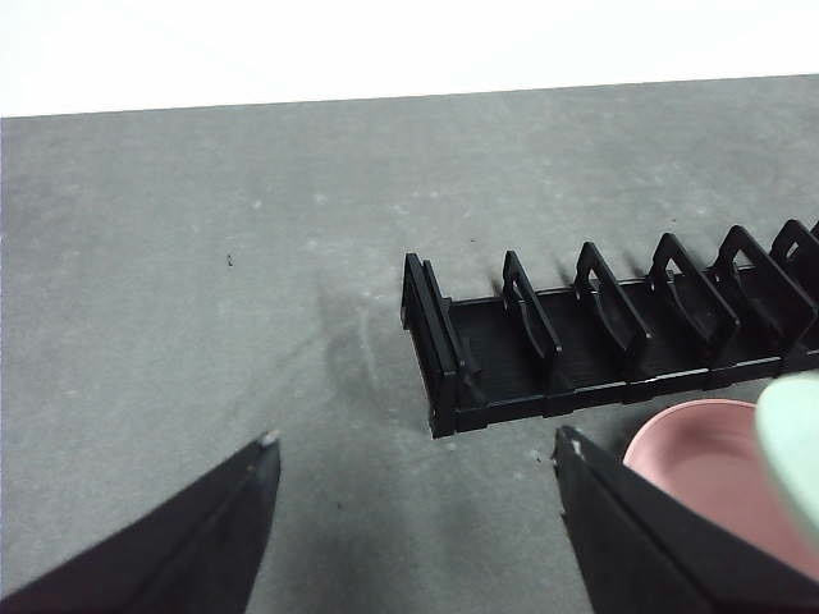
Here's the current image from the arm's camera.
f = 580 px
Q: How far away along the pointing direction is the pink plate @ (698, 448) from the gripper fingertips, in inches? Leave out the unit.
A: 10.4
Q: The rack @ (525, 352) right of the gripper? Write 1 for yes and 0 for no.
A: 1
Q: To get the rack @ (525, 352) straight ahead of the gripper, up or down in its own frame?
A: down
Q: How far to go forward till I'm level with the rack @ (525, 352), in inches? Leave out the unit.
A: 13.0
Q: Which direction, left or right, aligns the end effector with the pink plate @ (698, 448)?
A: right
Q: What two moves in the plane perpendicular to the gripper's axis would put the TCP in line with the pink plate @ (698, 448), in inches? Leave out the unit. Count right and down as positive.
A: (8.1, 7.0)
